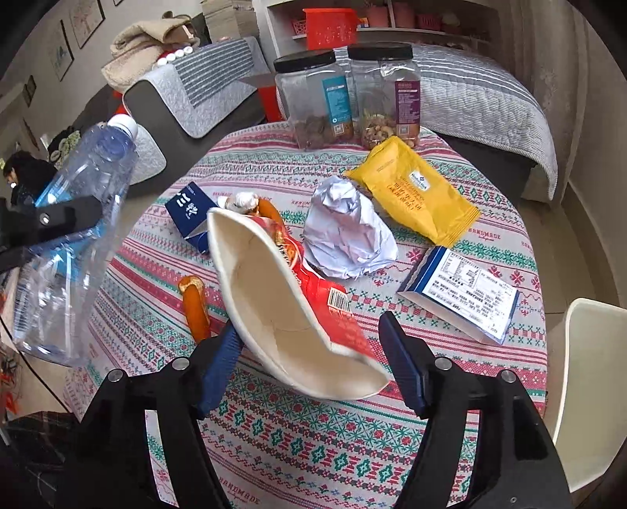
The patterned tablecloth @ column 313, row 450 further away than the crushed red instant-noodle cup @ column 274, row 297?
Yes.
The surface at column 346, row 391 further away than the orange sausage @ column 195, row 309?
No.
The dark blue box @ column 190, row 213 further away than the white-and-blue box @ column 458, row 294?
Yes.
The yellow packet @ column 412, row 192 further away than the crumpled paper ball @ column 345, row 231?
Yes.
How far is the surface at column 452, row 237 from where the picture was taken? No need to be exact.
Approx. 20 cm.
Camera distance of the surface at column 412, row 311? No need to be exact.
Approx. 19 cm.
